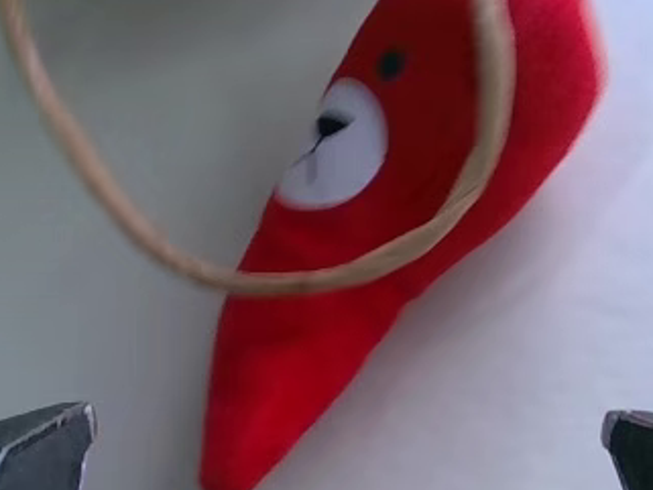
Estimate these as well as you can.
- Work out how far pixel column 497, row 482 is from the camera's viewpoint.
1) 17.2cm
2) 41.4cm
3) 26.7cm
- 1)
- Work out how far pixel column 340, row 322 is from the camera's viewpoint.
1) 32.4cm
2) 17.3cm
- 2)
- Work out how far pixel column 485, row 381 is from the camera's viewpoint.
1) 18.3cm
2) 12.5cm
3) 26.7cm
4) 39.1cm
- 1)
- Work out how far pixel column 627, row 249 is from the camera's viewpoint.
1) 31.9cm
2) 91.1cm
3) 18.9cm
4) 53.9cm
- 3)
